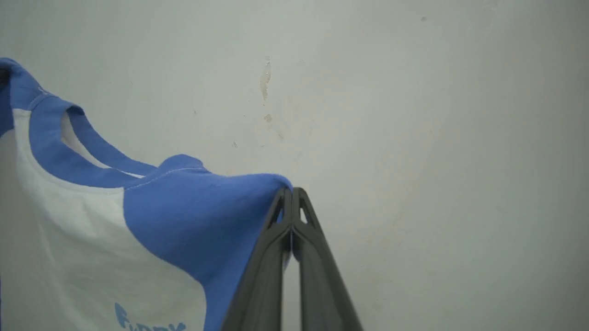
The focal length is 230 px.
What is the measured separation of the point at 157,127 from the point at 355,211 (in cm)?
49.9

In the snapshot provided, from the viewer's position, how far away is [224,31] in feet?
1.540

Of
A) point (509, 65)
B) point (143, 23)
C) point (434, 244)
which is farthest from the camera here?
point (143, 23)

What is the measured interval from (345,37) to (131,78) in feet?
1.669

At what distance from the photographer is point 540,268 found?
1.305ft

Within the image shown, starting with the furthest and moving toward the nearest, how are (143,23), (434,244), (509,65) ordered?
(143,23) → (434,244) → (509,65)

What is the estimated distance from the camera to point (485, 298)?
0.431m

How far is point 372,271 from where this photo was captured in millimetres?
477

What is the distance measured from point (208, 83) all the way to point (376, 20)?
14.14 inches

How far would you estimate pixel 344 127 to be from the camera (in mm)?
444

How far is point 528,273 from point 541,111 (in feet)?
0.988

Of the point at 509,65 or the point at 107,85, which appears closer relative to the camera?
the point at 509,65

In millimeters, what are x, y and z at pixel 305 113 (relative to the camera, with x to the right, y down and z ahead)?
(27, -103, 458)

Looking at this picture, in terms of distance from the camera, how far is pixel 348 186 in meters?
0.461

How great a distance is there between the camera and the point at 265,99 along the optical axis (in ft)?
1.552

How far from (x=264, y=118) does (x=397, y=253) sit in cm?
39.2

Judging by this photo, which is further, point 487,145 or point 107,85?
point 107,85

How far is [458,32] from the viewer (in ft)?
1.222

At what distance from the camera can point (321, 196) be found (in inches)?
18.78

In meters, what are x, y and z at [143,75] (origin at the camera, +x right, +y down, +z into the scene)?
(-0.354, -0.215, 0.536)

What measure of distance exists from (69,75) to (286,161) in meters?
0.648

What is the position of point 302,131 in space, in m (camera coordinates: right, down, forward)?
(0.022, -0.068, 0.465)

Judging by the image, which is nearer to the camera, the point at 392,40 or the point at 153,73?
the point at 392,40
